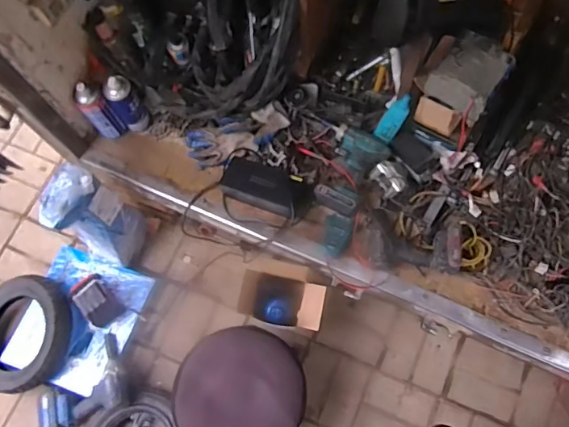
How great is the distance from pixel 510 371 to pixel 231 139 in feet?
3.27

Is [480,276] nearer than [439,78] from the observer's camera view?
No

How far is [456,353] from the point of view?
1291 mm

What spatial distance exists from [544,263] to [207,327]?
95.2 cm

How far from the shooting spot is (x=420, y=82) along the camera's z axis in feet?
3.40

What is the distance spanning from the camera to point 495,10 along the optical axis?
1065 mm

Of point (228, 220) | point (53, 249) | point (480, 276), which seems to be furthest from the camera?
point (53, 249)

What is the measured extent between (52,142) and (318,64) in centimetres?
68.8

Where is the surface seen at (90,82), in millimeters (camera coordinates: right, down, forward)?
(-430, -290, 1128)

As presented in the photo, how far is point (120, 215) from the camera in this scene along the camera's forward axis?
130.4 cm

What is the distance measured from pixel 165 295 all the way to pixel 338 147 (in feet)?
2.35

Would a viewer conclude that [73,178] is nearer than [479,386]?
Yes

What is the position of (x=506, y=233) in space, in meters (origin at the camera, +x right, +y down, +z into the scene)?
(0.528, 0.048, 1.083)

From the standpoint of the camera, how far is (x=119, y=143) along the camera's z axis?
1268 millimetres

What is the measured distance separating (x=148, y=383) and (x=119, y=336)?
16.1 centimetres

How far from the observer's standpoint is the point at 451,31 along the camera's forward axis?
108.9cm

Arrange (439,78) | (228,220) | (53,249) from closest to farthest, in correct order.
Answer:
(439,78) < (228,220) < (53,249)

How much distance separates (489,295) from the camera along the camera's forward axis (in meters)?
1.05

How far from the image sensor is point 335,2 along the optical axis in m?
1.24

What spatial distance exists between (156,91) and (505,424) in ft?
4.14

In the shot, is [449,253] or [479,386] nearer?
[449,253]

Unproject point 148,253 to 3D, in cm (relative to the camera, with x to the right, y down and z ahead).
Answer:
(-42.1, 12.9, 151.8)

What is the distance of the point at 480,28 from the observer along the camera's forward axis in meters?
1.08
